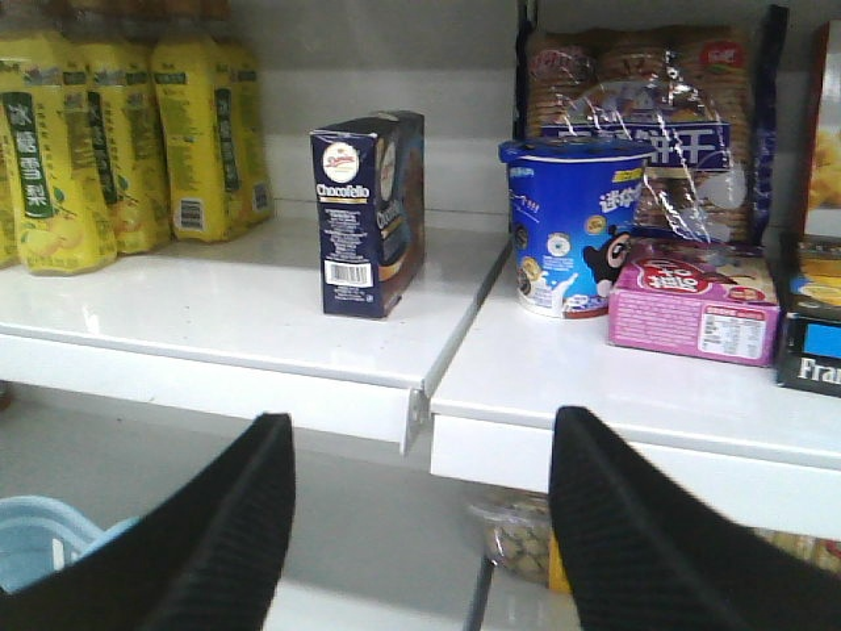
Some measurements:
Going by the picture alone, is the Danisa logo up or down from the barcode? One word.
up
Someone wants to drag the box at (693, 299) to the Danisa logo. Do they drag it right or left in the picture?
left
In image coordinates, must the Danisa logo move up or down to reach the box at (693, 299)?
down
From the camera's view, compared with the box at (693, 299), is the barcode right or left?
left
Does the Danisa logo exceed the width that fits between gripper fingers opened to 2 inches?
nope
